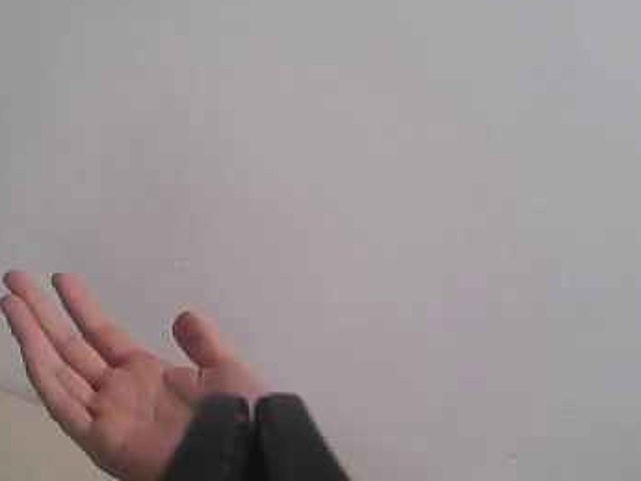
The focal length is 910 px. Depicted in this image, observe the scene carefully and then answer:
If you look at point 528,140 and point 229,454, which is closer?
point 229,454

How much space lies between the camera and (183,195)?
676mm

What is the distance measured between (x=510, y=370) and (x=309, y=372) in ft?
0.482

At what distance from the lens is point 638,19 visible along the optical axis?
0.615 metres

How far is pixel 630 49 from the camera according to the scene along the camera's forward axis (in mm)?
620

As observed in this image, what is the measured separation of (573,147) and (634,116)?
4.3 centimetres

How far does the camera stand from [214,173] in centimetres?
66.9

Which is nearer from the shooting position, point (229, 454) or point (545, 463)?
point (229, 454)

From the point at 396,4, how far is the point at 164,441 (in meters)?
0.350

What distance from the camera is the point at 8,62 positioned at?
66.1 centimetres

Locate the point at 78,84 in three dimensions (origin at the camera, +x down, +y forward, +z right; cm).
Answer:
(-11.5, 66.0, -17.8)

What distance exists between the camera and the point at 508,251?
26.09 inches

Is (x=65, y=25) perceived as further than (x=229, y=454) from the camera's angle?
Yes

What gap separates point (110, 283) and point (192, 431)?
0.616m

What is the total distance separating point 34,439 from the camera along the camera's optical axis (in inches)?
27.06

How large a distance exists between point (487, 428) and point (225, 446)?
0.626m

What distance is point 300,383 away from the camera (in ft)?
2.319

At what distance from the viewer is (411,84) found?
63.8 cm

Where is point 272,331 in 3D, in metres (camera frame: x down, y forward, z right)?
(0.069, 0.698, -0.037)

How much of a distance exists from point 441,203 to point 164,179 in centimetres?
20.3

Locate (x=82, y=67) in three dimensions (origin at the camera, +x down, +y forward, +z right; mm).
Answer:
(-127, 657, -174)
